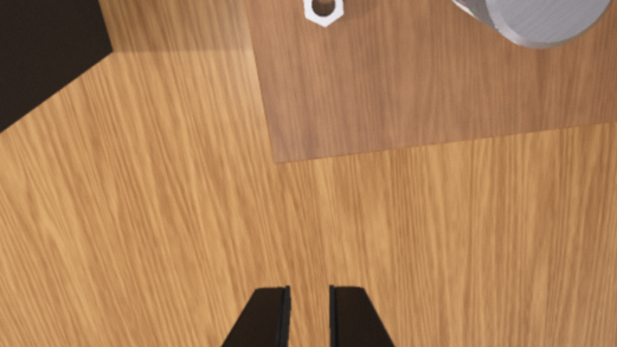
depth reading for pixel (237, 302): 126.4 cm
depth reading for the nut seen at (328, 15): 37.3 cm
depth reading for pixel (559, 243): 119.3 cm
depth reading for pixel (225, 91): 104.9 cm
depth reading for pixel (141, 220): 117.1 cm
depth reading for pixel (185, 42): 100.9 cm
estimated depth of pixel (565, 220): 116.9 cm
